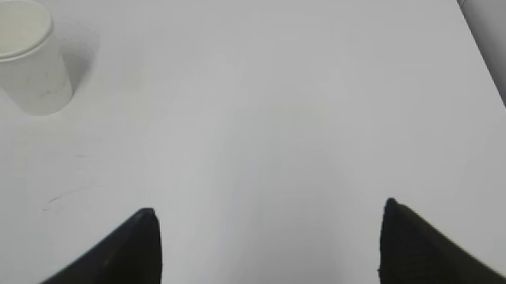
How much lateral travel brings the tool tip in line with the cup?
Left: 20.4 cm
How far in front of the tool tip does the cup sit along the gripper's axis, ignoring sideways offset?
27.2 cm
